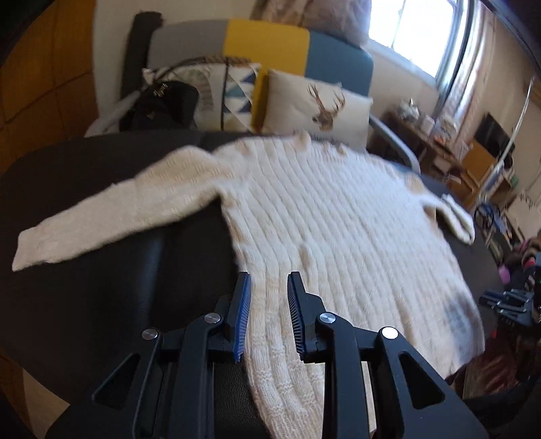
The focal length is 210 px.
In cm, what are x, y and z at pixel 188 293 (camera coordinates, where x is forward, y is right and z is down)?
(19.1, -7.8, 6.9)

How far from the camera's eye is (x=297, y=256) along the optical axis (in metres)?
0.227

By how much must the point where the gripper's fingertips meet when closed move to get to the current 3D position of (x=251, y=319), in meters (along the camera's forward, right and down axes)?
(0.050, -0.014, 0.054)

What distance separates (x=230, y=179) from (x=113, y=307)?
0.219 meters

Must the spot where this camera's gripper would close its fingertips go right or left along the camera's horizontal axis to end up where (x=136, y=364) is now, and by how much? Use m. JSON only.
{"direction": "left", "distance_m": 0.048}

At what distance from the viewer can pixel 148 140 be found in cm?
37.0

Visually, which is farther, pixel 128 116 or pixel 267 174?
pixel 128 116

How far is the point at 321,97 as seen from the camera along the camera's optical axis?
72.6 cm

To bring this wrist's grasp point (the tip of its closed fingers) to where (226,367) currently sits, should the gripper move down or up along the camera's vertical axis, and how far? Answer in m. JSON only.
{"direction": "down", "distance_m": 0.091}

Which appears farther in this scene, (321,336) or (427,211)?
(427,211)

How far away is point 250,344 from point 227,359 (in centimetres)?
11.5

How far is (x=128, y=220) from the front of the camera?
0.226 m

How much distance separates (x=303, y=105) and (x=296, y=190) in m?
0.617

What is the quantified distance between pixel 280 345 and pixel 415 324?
17.5 cm

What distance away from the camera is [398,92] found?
39.17 inches

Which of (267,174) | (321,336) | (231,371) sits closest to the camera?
(321,336)

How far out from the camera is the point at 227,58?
24.81 inches

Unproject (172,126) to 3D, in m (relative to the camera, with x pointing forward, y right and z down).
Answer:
(0.603, -0.323, -0.340)

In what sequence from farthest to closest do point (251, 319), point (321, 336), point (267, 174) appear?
point (267, 174) → point (251, 319) → point (321, 336)

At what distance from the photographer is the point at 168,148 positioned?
0.354 meters

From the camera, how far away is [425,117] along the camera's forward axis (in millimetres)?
957

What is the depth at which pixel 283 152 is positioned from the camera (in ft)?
1.201

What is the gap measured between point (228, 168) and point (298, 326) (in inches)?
10.31

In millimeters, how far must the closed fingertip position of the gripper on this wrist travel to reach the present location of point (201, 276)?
103

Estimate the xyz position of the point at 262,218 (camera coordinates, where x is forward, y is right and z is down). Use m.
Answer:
(0.258, -0.005, -0.009)

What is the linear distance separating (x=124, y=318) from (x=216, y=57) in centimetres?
91.2

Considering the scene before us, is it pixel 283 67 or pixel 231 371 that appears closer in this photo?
pixel 231 371
